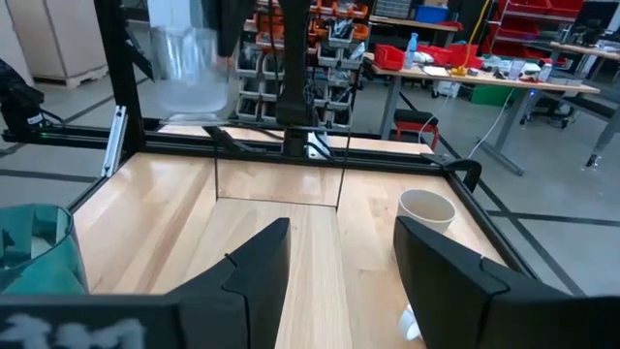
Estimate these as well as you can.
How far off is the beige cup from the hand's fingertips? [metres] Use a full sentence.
Right now, the beige cup is 0.402 meters from the gripper tips.
